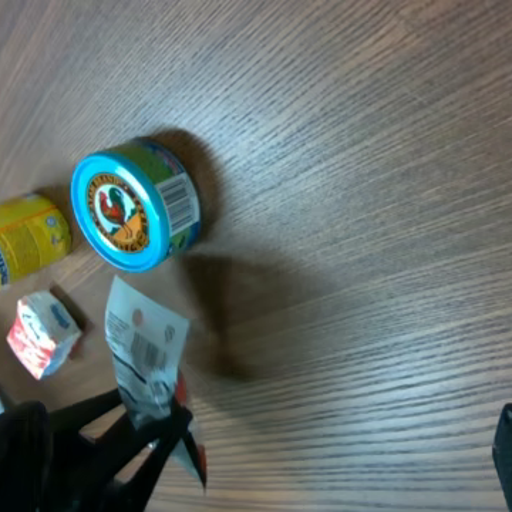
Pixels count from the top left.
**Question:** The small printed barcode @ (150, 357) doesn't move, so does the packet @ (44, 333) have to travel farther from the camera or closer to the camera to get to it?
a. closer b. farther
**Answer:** a. closer

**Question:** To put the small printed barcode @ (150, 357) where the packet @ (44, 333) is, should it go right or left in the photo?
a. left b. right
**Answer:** a. left

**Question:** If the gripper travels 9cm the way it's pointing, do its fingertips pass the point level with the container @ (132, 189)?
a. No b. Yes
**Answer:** a. No

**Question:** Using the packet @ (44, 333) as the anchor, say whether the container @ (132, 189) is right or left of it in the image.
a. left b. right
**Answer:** b. right

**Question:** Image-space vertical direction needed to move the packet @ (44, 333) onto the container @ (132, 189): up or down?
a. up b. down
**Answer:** a. up

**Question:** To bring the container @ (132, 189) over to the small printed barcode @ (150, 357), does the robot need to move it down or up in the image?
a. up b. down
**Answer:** b. down

